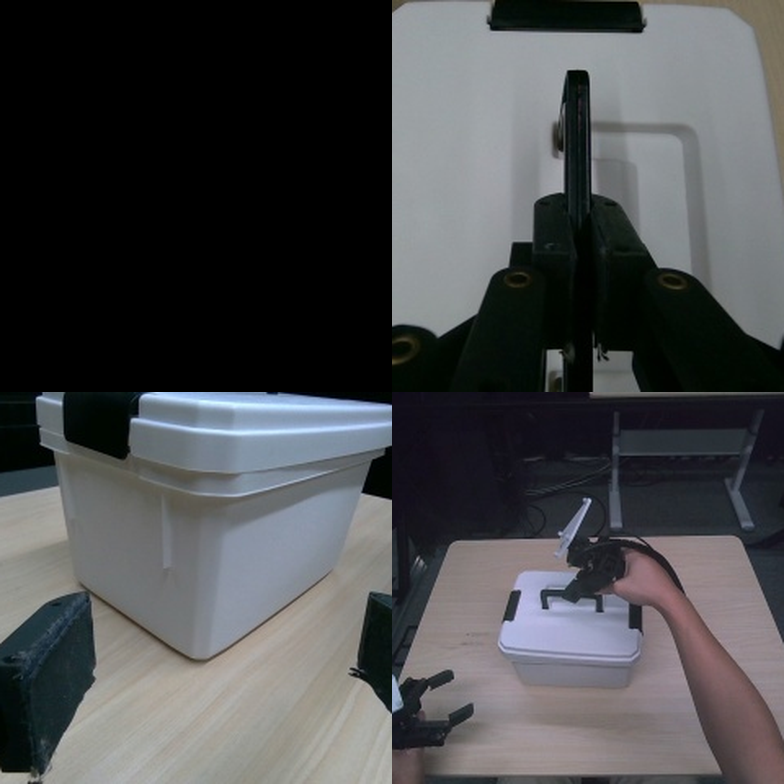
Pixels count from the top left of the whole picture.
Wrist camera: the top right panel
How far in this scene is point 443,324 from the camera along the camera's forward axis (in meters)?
0.11

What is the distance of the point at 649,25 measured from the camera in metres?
0.17

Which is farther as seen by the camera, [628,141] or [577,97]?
[628,141]

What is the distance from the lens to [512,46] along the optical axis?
15.3 cm

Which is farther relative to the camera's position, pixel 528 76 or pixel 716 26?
pixel 716 26

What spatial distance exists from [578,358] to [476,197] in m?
0.07

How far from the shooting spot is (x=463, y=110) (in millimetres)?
137

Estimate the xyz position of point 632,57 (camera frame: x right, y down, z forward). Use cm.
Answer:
(1.9, -6.1, 16.2)

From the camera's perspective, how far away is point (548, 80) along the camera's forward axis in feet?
0.48

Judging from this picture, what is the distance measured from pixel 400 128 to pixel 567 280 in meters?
0.10

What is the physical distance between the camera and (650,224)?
0.13 meters

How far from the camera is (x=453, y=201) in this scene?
122 mm

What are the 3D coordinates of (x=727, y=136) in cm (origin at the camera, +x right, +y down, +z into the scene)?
(5.4, -2.4, 14.9)

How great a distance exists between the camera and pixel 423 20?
151mm

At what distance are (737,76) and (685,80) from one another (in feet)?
0.08

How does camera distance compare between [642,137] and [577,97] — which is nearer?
[577,97]

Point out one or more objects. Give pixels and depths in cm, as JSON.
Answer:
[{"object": "lid", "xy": [438, 164], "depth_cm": 12.8}, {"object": "upright handle", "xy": [577, 123], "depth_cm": 9.8}]

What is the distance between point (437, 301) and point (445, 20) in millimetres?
122
